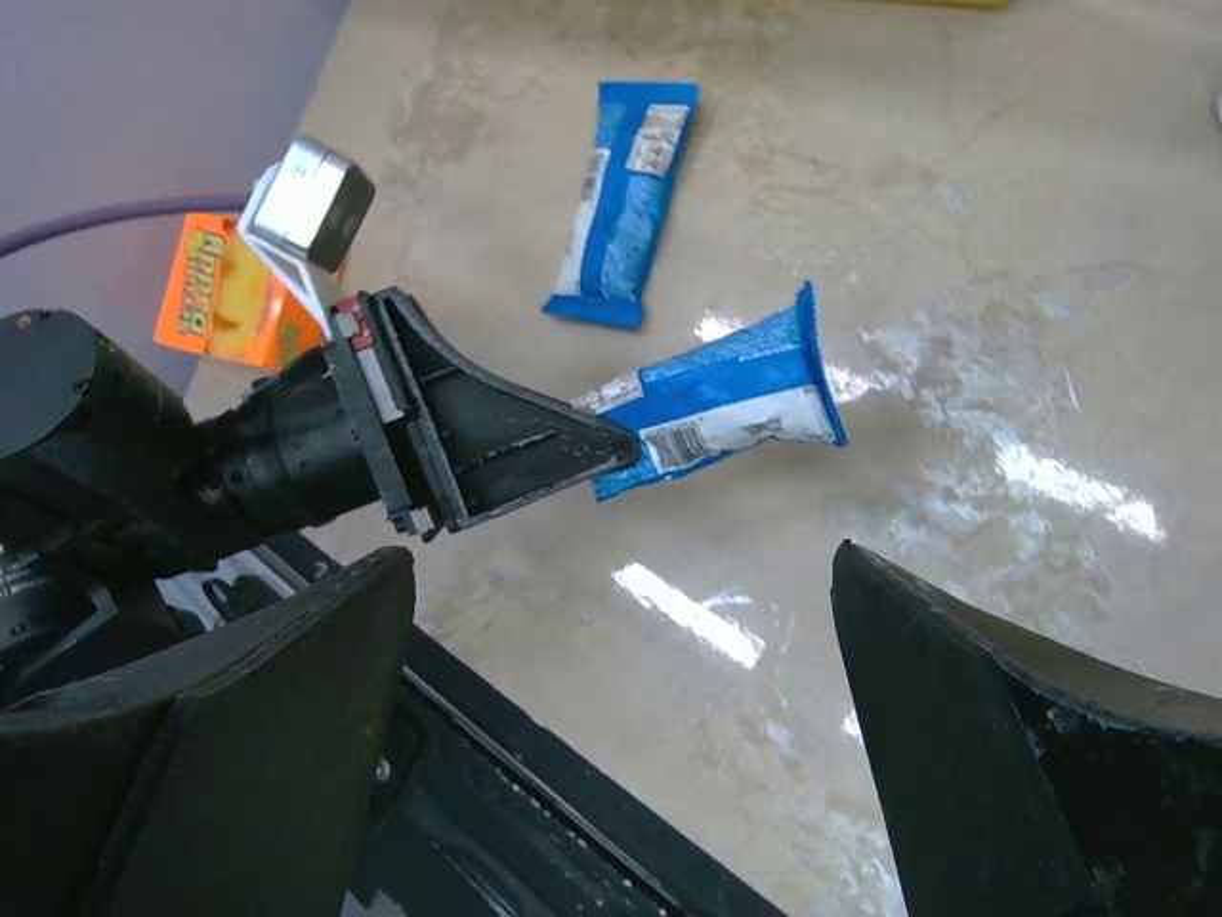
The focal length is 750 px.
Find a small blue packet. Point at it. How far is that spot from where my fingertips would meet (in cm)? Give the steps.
Where the fingertips would meet: at (619, 560), depth ≈ 14.9 cm
Small blue packet: at (642, 115), depth ≈ 42.0 cm
Forward = object depth − fingertip depth = 42.0 − 14.9 = 27.1 cm
Right of the fingertips ≈ 1.1 cm
Down from the fingertips ≈ -21.7 cm
Distance = √(forward² + right² + down²) = √(27.1² + 1.1² + (-21.7)²) = 34.7 cm
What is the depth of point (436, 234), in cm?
50.8
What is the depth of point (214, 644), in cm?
9.2
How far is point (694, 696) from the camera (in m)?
0.390
